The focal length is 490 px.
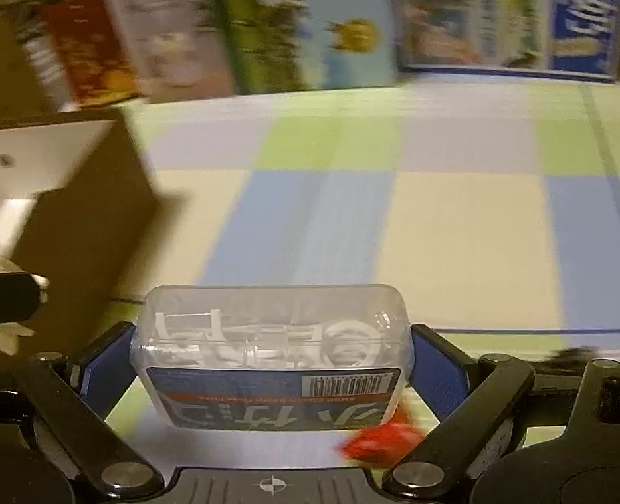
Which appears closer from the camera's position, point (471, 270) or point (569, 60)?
point (471, 270)

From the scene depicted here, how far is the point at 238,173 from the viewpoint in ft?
1.622

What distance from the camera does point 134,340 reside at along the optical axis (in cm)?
12.3

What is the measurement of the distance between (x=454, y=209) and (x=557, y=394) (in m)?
0.348

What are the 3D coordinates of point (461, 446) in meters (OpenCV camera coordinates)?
(0.022, 0.029, 0.067)

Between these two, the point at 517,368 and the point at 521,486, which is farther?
the point at 517,368

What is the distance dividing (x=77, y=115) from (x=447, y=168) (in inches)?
13.89

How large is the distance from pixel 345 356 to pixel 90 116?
0.388 metres

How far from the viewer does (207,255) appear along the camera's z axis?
424mm

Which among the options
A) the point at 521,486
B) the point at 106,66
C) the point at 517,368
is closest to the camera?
the point at 521,486

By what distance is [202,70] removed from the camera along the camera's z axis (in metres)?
0.577

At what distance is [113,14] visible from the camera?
524 millimetres

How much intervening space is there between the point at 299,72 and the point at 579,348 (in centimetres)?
43.0

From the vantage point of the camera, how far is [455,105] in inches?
20.43

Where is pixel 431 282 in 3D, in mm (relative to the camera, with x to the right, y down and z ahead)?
(92, 24, 370)

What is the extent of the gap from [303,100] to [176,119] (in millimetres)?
161

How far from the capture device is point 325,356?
12.3 centimetres

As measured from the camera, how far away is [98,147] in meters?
0.363

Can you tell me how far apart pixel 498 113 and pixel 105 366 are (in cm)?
49.6

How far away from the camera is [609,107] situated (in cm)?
47.6

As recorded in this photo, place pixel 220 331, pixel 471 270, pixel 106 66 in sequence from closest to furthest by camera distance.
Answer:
pixel 220 331 → pixel 471 270 → pixel 106 66

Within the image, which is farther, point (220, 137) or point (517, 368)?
point (220, 137)

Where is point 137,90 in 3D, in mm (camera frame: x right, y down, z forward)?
(-237, -221, 631)
